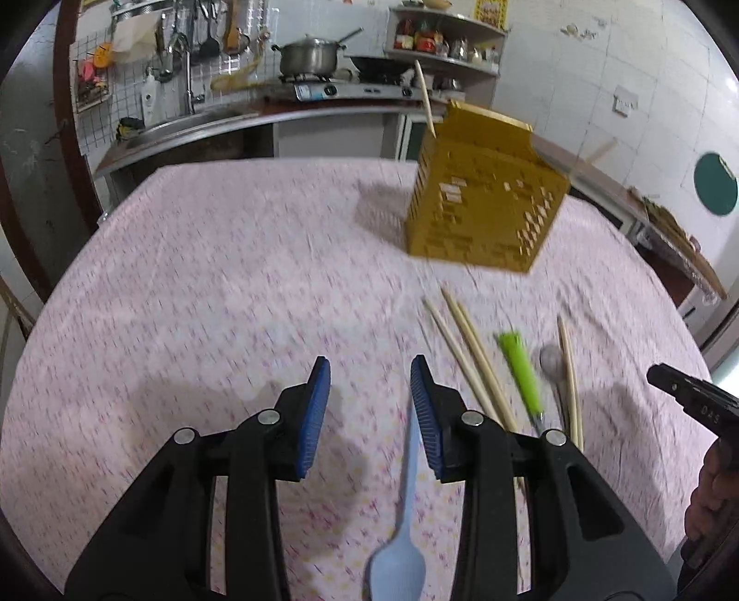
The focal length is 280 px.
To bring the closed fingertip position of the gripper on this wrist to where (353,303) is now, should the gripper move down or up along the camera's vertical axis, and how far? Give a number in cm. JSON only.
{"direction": "up", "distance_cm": 2.8}

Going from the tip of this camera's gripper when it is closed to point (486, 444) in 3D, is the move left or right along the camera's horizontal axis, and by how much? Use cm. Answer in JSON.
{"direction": "right", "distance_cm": 3.2}

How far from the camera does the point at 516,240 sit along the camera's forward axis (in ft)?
0.928

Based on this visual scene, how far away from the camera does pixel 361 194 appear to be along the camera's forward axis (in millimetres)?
386

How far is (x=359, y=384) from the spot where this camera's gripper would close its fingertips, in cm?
7.4

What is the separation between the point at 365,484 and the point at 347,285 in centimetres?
17.2

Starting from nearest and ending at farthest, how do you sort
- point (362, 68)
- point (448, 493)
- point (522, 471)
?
point (522, 471) < point (448, 493) < point (362, 68)

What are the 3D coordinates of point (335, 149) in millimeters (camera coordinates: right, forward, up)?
(-141, 1077, 610)

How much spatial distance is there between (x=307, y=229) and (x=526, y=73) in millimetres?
1881

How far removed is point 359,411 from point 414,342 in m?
0.075

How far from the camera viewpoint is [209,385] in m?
0.177

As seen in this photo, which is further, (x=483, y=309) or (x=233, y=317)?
(x=483, y=309)

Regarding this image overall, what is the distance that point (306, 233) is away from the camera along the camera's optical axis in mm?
311

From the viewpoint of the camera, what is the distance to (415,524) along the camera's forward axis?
0.131 metres

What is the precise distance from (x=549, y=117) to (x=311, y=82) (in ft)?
4.575

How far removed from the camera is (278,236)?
0.301m

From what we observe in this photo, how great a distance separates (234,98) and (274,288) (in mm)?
1360

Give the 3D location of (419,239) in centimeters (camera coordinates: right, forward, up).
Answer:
(5.3, 29.4, 5.9)

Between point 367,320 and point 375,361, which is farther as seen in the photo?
point 367,320

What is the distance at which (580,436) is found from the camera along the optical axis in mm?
171

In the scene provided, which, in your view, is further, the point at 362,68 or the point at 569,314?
the point at 362,68

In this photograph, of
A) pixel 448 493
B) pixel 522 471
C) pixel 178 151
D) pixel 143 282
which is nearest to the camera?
pixel 522 471

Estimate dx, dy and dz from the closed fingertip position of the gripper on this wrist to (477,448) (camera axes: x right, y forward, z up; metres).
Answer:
(0.029, -0.065, -0.006)

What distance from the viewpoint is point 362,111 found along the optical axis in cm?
96.3

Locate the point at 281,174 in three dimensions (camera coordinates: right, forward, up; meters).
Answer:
(-0.139, 0.408, 0.190)

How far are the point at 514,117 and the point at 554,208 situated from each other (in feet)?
5.729

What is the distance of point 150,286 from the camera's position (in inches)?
9.05
